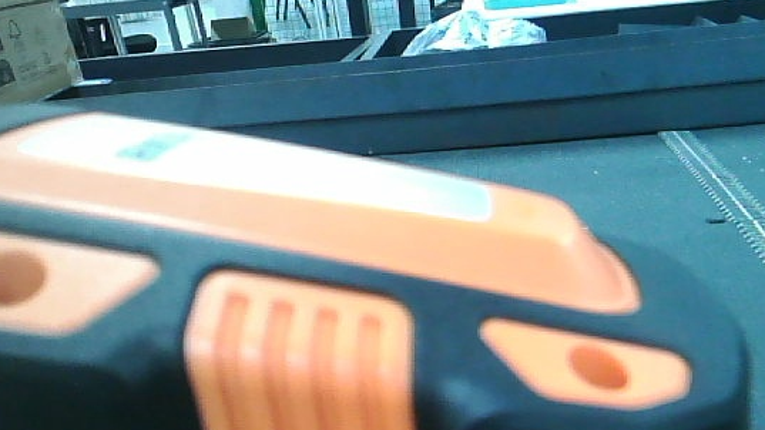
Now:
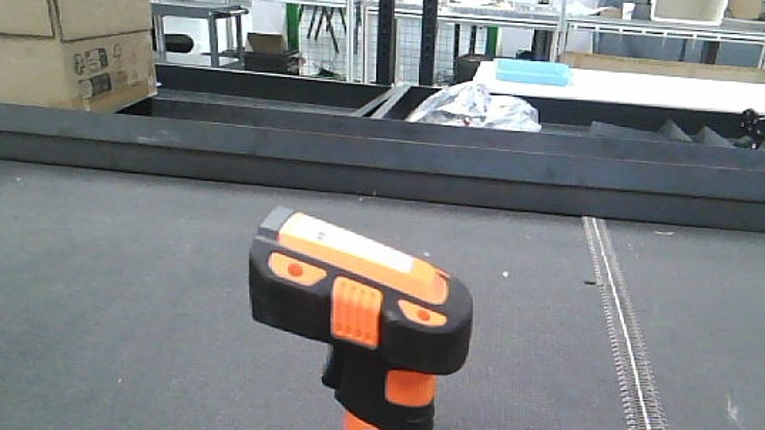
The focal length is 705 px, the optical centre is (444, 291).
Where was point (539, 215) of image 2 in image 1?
[599, 141]
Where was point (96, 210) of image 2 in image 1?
out of view
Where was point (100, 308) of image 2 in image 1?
out of view
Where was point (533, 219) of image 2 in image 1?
[594, 148]
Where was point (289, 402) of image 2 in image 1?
out of view
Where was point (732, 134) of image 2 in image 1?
out of view
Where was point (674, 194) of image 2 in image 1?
out of view
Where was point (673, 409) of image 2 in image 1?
out of view
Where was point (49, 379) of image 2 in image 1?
out of view
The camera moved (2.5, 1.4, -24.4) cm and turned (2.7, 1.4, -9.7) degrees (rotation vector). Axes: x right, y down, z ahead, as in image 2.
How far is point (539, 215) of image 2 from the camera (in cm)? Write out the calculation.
Same point in image 1: (599, 141)
Lens distortion: small
Without the rotation = (599, 141) rotated by (-2.7, -1.4, 9.7) degrees = (600, 202)
Shift in x = 600 - 539 = 61 px
Pixels from centre = 600 - 444 = 156 px
Depth = (focal length × move right - pixels from centre × move ahead) / shift = (705 × 2.5 - 156 × (-24.4)) / 61 = (1762.5 - (-3806.4)) / 61 = 5568.9 / 61 = 91.3 cm
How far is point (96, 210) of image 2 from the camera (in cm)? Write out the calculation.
Same point in image 1: out of view, so can't triangulate
Depth ≈ 82.9 cm
